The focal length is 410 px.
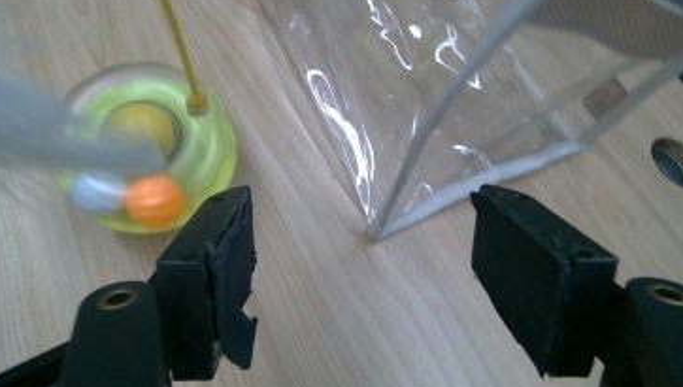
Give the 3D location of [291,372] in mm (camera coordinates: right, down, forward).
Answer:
(-26, 94, 214)

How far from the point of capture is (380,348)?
0.229 metres

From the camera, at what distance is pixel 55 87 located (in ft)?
0.822

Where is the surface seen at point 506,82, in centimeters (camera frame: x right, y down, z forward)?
(13.7, -9.2, 34.1)

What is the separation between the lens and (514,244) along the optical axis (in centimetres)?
8.3

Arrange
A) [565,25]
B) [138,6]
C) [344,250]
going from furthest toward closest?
[138,6]
[344,250]
[565,25]

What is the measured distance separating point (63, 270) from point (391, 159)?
205 mm

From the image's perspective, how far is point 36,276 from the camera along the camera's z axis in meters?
0.205

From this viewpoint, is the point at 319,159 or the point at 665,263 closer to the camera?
the point at 319,159

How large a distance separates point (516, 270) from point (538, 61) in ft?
1.109

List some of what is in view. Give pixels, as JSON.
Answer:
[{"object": "ring toy", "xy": [214, 146]}]

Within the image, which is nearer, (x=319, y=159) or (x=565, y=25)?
(x=565, y=25)

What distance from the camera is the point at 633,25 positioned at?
136 mm

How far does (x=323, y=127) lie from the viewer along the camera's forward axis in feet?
0.927

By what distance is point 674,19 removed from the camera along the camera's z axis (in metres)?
0.131

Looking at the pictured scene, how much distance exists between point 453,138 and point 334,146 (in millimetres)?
90

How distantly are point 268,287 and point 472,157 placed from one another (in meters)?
0.169

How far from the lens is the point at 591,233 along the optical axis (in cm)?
29.5
